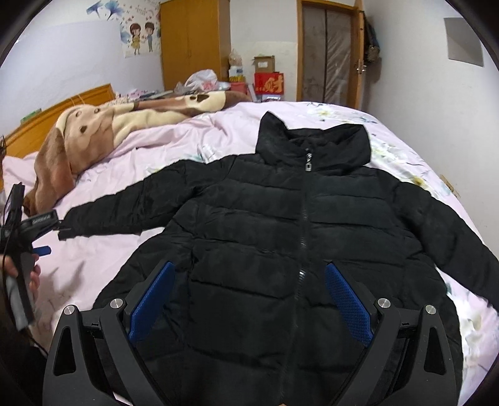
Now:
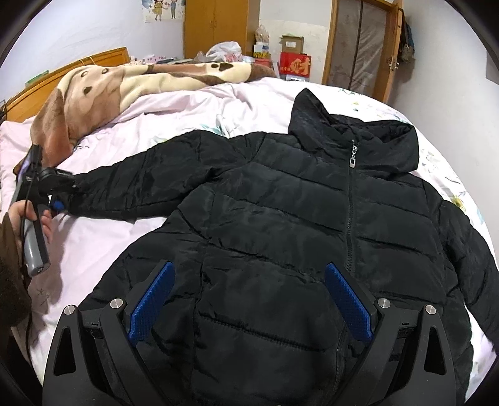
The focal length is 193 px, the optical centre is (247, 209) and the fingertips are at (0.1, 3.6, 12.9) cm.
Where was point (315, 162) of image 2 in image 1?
[275, 172]
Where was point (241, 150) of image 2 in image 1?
[217, 171]
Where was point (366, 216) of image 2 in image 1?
[319, 206]
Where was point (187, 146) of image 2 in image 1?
[176, 173]
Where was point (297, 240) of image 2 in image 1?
[262, 229]
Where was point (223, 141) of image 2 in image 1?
[202, 166]
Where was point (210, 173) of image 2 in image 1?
[194, 191]
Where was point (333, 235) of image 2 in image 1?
[290, 222]
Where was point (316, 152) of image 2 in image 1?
[276, 164]
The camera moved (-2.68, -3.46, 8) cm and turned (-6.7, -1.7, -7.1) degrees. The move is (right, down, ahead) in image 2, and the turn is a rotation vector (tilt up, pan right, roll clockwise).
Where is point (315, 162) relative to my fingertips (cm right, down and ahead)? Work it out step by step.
Match in image 1: (275, 172)
Lens distortion: too large to triangulate
Estimated depth ≈ 27.7 cm
Right of the camera ≈ 10.4 cm
Down from the camera ≈ -7.1 cm
From the fingertips = (right, down, depth) - fingertips = (10.4, -7.1, 27.7) - (0.1, 3.6, 12.9) = (10.3, -10.7, 14.8) cm
Would the fingertips close on that exact spot? no
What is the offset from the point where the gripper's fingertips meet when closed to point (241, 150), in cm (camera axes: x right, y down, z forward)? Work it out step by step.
Match in image 1: (217, 171)
Lens distortion: small
Corrected for the turn = (217, 171) rotated by (6.7, 1.7, 7.1) degrees = (228, 144)
Parallax in x = 228 - 241 = -13 px
Pixels from centre = 228 - 247 = -19 px
Depth = (focal length * move right - pixels from centre * move ahead) / parallax = (193 * (-2.68) - (-19) * 8) / (-13) = (-517.24 - (-152)) / (-13) = -365.24 / (-13) = 28.1 cm
Right of the camera ≈ -0.9 cm
Down from the camera ≈ -8.8 cm
From the fingertips = (right, down, depth) - fingertips = (-0.9, -8.8, 28.1) - (0.1, 3.6, 12.9) = (-1.0, -12.4, 15.2) cm
Would the fingertips close on that exact spot? no
